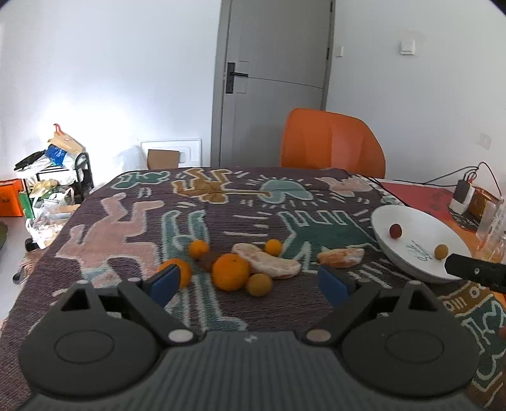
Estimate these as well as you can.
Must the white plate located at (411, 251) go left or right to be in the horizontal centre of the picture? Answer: left
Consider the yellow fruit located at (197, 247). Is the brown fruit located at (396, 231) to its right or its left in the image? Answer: right
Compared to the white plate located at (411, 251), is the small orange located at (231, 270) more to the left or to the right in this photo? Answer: left
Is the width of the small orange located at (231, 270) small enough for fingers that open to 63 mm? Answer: Yes
